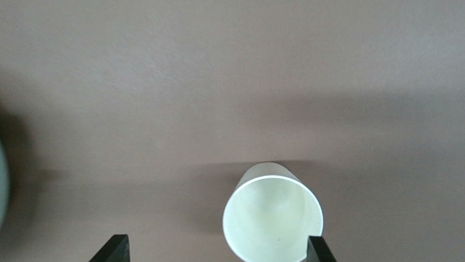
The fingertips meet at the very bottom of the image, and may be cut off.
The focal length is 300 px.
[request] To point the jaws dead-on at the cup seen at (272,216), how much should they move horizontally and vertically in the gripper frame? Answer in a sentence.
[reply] The alignment correction needed for the cup seen at (272,216) in the gripper frame is 1.8 inches right and 1.1 inches down.
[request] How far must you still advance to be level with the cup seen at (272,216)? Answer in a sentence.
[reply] The forward distance from the fingertips along the gripper's pointing direction to the cup seen at (272,216) is 5.4 inches.
